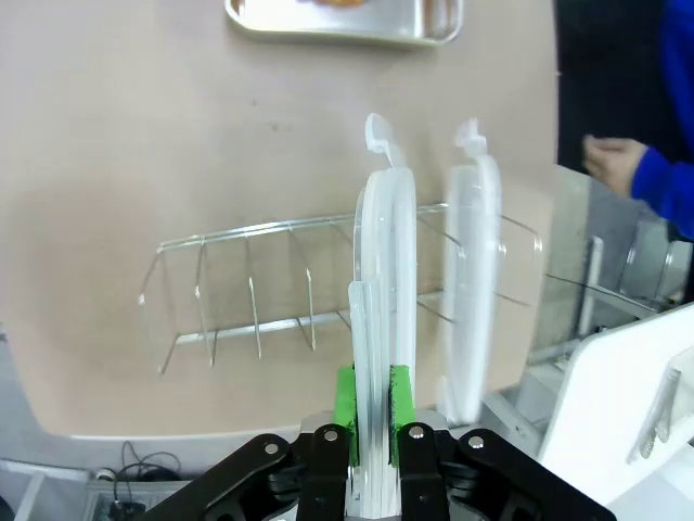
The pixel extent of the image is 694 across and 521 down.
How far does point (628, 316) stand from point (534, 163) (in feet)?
6.579

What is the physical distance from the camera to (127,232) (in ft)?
0.977

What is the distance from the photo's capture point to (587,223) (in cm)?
152.1

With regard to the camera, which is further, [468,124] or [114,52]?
[468,124]

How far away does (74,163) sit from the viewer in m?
0.268

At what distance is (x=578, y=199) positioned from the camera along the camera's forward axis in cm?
147.2

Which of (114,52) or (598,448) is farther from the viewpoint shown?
(598,448)

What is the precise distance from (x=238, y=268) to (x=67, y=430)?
10.81 inches

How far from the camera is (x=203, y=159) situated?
29.9cm

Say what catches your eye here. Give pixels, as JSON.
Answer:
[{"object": "clear plastic lid", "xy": [387, 261]}, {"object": "wire rack", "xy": [255, 315]}]

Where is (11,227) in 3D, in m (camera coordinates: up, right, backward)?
(0.039, -0.307, -0.264)

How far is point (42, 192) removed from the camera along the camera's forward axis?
26.6 centimetres

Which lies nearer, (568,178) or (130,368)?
(130,368)

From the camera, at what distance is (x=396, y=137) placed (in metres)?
0.335

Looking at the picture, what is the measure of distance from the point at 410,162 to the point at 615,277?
1867mm

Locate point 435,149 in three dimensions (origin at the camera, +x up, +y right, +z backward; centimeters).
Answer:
(11.2, 8.2, -34.8)

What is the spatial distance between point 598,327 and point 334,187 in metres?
1.949

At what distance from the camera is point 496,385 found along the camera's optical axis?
0.452m
